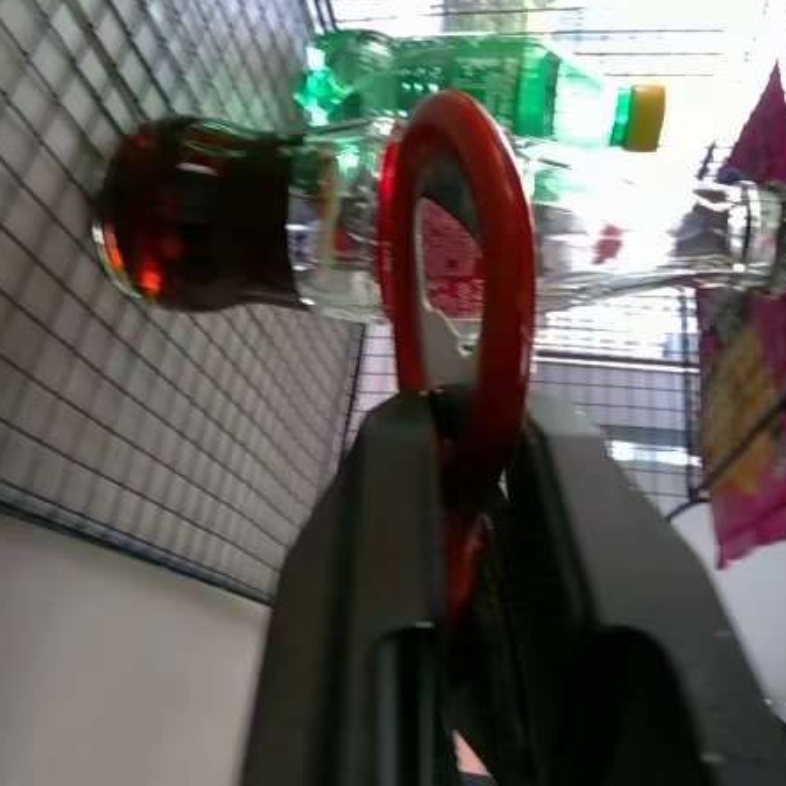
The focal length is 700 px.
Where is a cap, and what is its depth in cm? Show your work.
Location: (639, 112)
Edge pixels: (615, 112), (663, 122)
Apparent size = √((663 - 615)² + (122 - 112)²) = 49 px
Physical size ≈ 2.0 cm
Distance from the camera = focal length × physical size / apparent size = 700 × 2.0 / 49 = 28.6 cm
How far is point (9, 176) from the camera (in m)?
0.152
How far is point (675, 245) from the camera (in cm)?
16.6
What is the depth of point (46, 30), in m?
0.159
